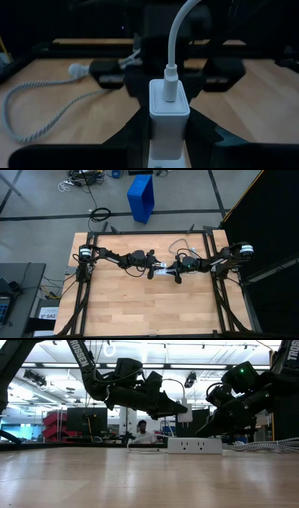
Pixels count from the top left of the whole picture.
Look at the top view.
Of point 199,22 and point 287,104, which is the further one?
point 287,104

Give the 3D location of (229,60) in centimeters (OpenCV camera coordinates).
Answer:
(9.0, -2.8, 17.3)

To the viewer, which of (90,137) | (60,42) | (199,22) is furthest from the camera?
(60,42)

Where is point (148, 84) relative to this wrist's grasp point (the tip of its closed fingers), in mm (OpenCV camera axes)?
(-13, -21, 63)

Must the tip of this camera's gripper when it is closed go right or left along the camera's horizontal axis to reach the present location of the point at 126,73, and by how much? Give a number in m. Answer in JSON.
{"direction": "left", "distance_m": 0.040}

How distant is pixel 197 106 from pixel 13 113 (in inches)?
13.03

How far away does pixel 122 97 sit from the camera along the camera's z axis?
0.303 meters

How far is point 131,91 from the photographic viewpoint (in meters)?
0.180

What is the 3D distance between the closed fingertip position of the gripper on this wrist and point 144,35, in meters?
0.081

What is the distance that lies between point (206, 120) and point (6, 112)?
1.101ft

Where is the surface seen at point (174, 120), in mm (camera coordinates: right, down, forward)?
(15, 21, 91)

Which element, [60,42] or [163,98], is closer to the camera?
[163,98]

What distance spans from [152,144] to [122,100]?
199 millimetres

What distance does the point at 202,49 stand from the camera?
0.488 meters

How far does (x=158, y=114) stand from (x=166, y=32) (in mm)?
89

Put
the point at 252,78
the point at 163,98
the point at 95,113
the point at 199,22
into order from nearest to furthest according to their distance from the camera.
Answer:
the point at 163,98
the point at 199,22
the point at 95,113
the point at 252,78

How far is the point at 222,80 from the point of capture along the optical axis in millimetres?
187

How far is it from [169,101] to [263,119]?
26.0cm

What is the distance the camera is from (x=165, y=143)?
10.5cm

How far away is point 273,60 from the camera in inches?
19.26

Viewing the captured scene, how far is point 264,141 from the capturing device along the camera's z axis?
230 mm

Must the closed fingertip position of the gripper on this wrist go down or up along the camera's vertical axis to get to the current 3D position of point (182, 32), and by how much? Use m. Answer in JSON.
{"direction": "up", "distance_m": 0.070}

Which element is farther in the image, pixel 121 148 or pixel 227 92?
pixel 227 92

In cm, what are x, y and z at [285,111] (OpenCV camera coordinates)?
(25.8, 5.0, 28.7)

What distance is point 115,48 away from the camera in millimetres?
490

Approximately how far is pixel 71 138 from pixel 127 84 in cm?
12.8

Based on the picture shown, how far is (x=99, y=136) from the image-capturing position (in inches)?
8.90
